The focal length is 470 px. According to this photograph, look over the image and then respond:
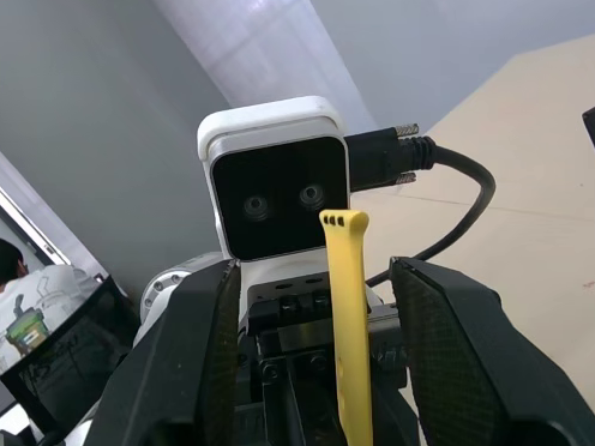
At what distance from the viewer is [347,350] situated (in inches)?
3.81

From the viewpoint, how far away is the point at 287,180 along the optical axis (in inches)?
5.75

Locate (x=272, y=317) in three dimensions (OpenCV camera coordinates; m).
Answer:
(-0.008, 0.029, 0.147)

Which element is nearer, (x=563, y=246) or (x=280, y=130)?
(x=280, y=130)

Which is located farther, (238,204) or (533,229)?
(533,229)

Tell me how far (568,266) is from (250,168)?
29.7 cm

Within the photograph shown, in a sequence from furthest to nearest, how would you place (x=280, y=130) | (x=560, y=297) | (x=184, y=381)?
(x=560, y=297)
(x=280, y=130)
(x=184, y=381)

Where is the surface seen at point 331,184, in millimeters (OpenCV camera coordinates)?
(11, -12, 150)

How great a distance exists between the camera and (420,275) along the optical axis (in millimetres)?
85

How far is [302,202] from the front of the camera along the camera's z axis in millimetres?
151

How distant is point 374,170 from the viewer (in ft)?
0.52

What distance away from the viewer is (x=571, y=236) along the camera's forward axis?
0.37 m

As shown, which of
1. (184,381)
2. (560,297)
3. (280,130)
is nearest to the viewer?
(184,381)

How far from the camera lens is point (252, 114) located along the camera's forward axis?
14.3 centimetres

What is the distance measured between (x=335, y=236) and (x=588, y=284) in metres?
0.29

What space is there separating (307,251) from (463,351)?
0.10 metres

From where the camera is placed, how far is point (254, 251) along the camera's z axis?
0.516ft

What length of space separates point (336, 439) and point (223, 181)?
0.08 meters

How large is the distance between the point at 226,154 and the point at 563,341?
263mm

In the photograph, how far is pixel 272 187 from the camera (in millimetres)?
147

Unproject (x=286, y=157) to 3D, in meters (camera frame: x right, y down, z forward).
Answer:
(-0.004, -0.019, 0.142)

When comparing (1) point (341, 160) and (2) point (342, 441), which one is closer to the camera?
(2) point (342, 441)

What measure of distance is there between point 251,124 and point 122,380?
0.307ft
